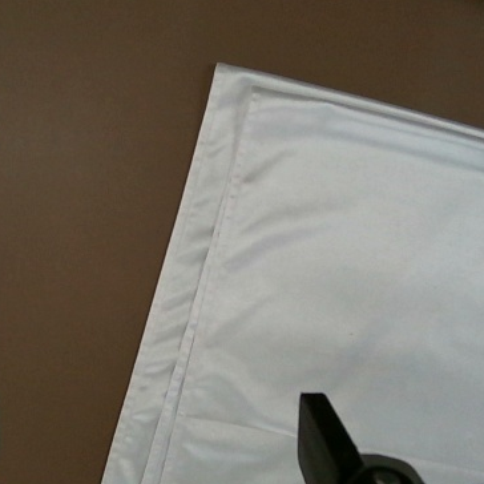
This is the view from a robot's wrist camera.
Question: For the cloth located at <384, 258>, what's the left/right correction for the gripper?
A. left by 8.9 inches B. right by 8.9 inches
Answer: B. right by 8.9 inches

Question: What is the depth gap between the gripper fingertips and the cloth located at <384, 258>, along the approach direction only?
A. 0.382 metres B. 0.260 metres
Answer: A. 0.382 metres

